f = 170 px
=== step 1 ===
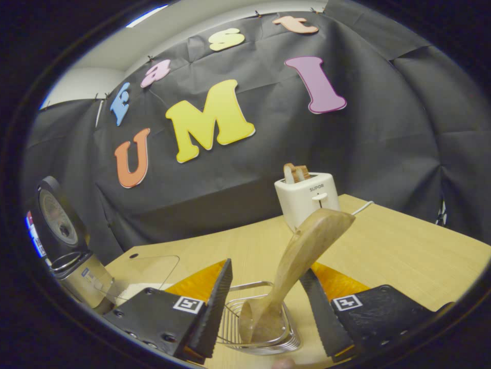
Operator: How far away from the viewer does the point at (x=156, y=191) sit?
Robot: 715 millimeters
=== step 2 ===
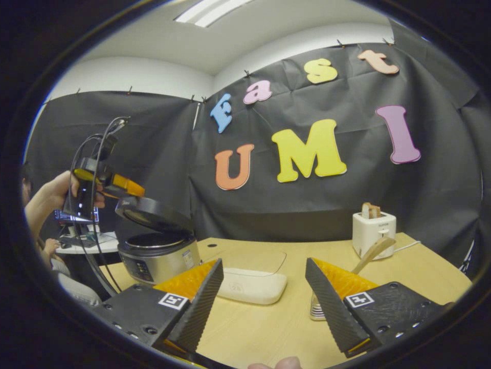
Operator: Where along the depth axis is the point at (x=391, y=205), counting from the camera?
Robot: 518 millimeters
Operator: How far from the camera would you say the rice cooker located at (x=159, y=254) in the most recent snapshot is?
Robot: 355 millimeters
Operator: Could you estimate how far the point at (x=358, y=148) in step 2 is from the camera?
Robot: 612 millimeters
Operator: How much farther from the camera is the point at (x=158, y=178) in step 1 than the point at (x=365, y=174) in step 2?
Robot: 121 millimeters
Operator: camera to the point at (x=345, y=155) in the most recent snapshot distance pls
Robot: 654 millimeters
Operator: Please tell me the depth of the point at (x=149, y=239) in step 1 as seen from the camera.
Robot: 774 millimeters
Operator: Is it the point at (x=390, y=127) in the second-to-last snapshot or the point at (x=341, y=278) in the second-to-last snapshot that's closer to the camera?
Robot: The point at (x=341, y=278) in the second-to-last snapshot
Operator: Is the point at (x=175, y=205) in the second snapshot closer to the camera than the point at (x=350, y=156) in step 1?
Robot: No
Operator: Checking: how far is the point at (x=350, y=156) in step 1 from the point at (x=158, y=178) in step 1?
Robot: 812 millimeters
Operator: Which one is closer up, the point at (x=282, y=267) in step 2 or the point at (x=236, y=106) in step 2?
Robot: The point at (x=282, y=267) in step 2
